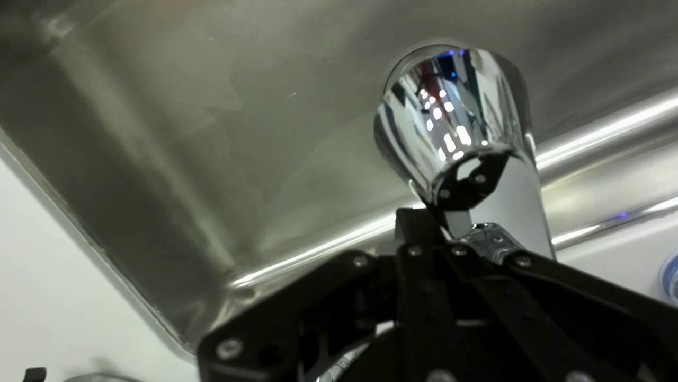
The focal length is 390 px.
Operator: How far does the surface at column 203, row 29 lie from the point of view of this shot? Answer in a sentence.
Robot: In this image, the depth of the surface at column 203, row 29 is roughly 41.9 centimeters.
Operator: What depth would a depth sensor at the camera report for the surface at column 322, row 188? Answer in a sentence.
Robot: From the viewpoint of this photo, the surface at column 322, row 188 is 48.4 centimeters away.
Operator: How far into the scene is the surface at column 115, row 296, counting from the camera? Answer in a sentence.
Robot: Along the camera's viewing axis, the surface at column 115, row 296 is 40.7 centimeters out.
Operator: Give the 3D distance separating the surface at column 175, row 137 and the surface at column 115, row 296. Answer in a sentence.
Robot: The distance separating the surface at column 175, row 137 and the surface at column 115, row 296 is roughly 19.2 centimeters.
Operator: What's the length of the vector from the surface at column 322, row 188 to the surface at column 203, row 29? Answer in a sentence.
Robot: The Euclidean distance from the surface at column 322, row 188 to the surface at column 203, row 29 measures 22.1 centimeters.
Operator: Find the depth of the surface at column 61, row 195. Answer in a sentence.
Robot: In this image, the depth of the surface at column 61, row 195 is roughly 38.2 centimeters.
